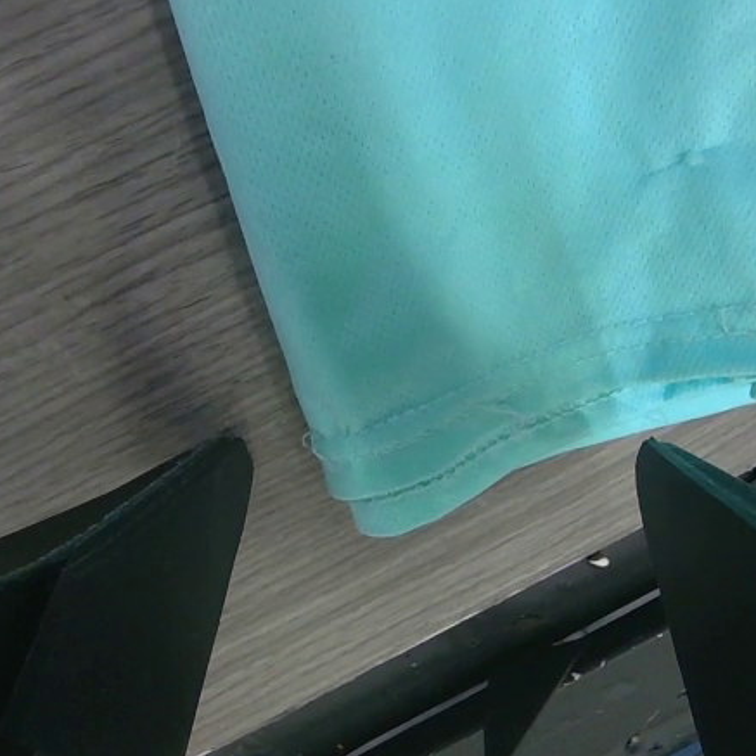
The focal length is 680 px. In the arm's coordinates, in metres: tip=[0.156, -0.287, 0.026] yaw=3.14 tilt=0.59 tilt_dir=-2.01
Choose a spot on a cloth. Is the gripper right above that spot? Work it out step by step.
Cloth: pixel (568, 201)
Going straight down, the gripper lands at: (433, 444)
Error right in the picture ≈ 0.032 m
Error up in the picture ≈ 0.053 m
Picture right, in the arm's axes = (cos(yaw), sin(yaw)) = (cos(3.14), sin(3.14)) = (-1.000, 0.002)
Picture up, in the arm's axes = (-sin(yaw), cos(yaw)) = (-0.002, -1.000)
Move = error right * picture right + error up * picture up = 0.032 * (-1.000, 0.002) + 0.053 * (-0.002, -1.000) = (-0.032, -0.053) m
Goal = tip + move = (0.156, -0.287) + (-0.032, -0.053) = (0.124, -0.340) m
Length of the move = sqrt((-0.032)^2 + (-0.053)^2) = 0.062 m
Lined up (within 0.02 m)? 0.062 >= 0.02, so no
